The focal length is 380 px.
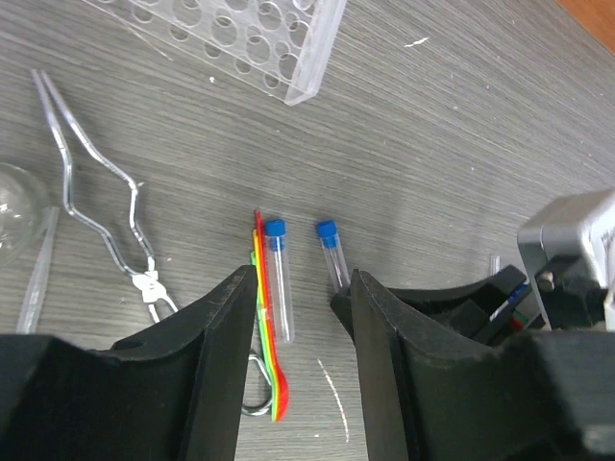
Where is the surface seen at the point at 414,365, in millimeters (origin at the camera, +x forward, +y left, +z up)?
(62, -18, -22)

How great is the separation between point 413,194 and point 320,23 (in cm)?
14.3

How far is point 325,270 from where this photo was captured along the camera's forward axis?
0.874ft

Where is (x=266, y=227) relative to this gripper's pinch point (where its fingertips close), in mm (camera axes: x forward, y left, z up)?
(85, 23, 20)

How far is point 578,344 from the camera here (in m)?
0.035

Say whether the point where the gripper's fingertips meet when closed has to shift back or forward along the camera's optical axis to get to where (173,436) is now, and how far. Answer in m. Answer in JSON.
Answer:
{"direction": "back", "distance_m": 0.085}

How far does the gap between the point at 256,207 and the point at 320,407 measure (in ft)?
0.516

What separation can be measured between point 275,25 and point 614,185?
1.397ft

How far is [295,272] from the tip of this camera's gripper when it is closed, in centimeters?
10.7

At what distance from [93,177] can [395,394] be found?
0.188m

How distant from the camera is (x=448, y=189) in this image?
31.0cm

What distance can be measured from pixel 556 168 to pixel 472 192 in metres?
0.122

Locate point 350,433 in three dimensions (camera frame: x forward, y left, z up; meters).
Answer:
(0.294, -0.034, -0.159)

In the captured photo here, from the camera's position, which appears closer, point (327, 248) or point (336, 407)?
point (327, 248)

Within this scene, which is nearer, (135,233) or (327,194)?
(135,233)

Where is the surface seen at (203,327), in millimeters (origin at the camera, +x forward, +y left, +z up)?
(85, 24, -22)

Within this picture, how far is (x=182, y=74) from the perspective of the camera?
209mm

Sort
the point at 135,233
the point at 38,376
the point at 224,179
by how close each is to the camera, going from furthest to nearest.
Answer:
the point at 224,179
the point at 135,233
the point at 38,376

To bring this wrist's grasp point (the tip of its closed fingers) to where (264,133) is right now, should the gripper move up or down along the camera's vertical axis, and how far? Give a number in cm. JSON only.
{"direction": "up", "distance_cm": 7.9}

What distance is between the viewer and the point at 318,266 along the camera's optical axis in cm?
26.3

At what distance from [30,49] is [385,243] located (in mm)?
242

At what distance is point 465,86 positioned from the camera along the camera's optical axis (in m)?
0.306

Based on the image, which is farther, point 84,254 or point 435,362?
point 84,254

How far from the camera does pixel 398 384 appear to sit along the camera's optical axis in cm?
7.2

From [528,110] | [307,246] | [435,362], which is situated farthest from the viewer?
[528,110]

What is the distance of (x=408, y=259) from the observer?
300mm

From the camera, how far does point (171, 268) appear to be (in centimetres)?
21.9
